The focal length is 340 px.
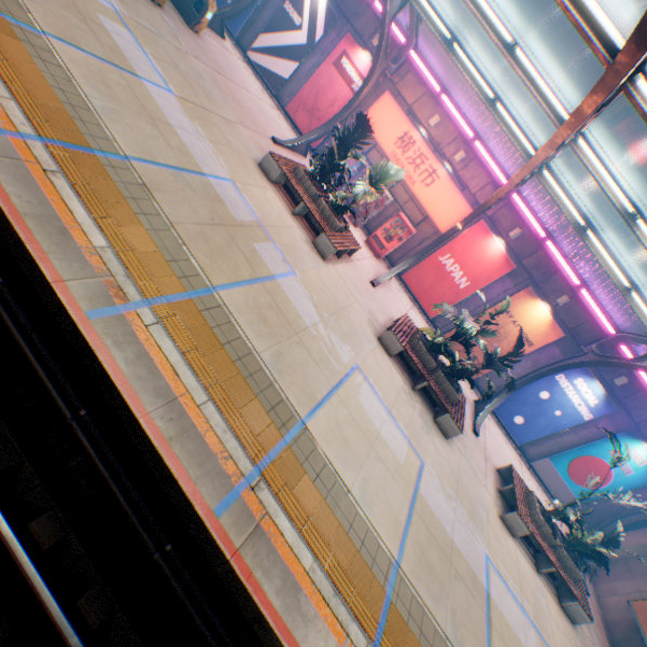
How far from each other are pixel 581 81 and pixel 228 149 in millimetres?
33500

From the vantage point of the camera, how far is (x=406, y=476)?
26.2 ft

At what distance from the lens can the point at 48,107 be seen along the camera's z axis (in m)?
5.77

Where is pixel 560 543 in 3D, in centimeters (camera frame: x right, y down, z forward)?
(771, 716, 1121)

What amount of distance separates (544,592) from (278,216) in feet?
45.7

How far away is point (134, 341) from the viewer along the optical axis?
463 cm

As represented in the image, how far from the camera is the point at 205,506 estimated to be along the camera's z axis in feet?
13.6

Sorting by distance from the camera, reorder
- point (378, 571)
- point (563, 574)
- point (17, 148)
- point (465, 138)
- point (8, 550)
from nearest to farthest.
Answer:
point (8, 550) → point (17, 148) → point (378, 571) → point (563, 574) → point (465, 138)

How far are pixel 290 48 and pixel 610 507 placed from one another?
2653 centimetres

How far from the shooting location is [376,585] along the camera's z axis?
18.1 ft

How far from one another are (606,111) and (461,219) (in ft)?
81.1

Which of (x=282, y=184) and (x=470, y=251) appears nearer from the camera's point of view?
(x=282, y=184)

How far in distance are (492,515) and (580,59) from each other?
1424 inches

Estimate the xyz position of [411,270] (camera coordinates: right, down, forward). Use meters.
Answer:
(4.32, -2.58, 17.01)

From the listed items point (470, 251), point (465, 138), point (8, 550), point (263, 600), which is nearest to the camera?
point (8, 550)

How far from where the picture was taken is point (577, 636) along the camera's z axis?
10.5 metres

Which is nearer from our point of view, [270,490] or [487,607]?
[270,490]

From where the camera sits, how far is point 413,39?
44.8 feet

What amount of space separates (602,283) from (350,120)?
13263 millimetres

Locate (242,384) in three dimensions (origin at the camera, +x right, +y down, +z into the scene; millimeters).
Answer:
(-1346, 1022, 5693)

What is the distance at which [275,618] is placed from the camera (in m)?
4.07

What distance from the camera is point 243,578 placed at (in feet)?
13.3

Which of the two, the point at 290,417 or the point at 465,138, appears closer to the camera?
the point at 290,417
